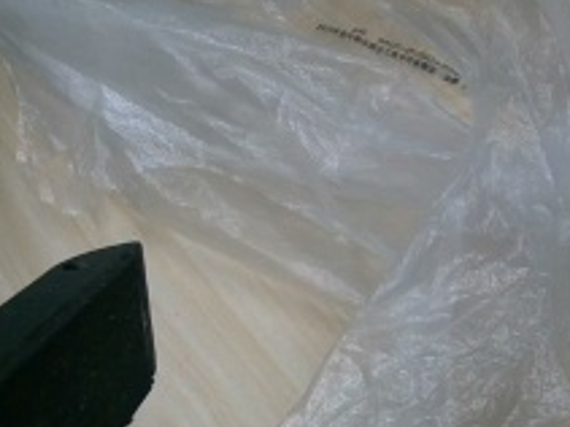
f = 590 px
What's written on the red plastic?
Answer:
The plastic is clear rather than red, and its small dark print is too blurry to read.
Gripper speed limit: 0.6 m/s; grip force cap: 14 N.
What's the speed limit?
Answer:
The gripper speed limit is 0.6 m/s.
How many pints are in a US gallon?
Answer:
There are 8 US pints in a US gallon.
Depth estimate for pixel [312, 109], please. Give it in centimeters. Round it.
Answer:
~22 centimeters
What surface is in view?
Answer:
It's a pale cream surface with faint streaks, like light wood.
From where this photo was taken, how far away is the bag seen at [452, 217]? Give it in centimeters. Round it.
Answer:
~20 centimeters
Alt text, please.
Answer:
Crinkled see-through plastic with a line of dark print lies on a pale surface, with a dark gripper finger at the lower left.
